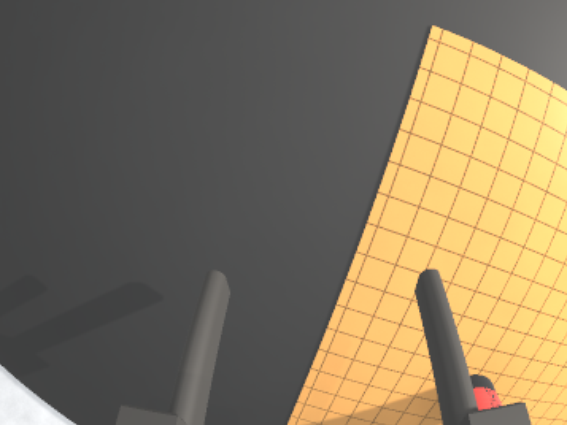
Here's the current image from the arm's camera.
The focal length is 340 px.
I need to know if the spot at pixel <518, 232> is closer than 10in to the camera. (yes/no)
yes
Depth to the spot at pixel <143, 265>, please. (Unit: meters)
0.232m
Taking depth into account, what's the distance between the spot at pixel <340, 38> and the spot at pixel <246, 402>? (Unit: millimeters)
268mm
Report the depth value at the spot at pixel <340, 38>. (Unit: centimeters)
17.0cm
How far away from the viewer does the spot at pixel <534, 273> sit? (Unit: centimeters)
17.0cm
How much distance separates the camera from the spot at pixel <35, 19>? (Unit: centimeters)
21.1cm
